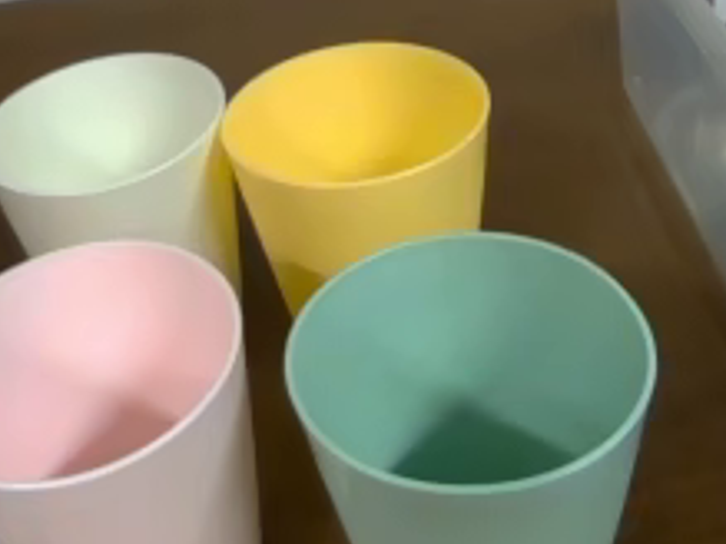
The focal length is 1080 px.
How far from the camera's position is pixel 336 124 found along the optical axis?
0.343 m

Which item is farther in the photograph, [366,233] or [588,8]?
[588,8]

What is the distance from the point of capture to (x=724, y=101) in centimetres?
30.0

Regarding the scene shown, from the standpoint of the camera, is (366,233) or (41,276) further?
(366,233)

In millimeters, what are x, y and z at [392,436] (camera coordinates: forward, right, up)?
(282, 8, -42)

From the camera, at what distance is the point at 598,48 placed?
47.9 cm

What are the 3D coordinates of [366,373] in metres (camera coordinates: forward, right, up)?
(0.266, 0.001, -0.024)

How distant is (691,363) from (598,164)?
108 millimetres

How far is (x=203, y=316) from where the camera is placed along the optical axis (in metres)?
0.265

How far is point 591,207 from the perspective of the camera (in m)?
0.395

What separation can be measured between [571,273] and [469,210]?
66 millimetres

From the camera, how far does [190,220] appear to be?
1.027 feet

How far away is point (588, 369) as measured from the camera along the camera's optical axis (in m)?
0.253

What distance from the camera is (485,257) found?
10.03 inches

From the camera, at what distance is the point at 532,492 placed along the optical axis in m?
0.203

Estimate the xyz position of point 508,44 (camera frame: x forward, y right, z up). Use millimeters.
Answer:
(491, 68, 105)

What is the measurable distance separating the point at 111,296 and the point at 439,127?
114 millimetres

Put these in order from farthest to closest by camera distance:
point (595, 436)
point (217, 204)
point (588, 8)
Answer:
point (588, 8), point (217, 204), point (595, 436)

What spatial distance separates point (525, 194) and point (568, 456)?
0.493 feet

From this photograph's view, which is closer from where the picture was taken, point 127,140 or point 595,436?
point 595,436

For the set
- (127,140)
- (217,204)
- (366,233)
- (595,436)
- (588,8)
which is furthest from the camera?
(588,8)

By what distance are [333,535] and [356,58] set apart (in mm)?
142

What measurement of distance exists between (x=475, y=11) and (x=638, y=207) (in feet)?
0.561
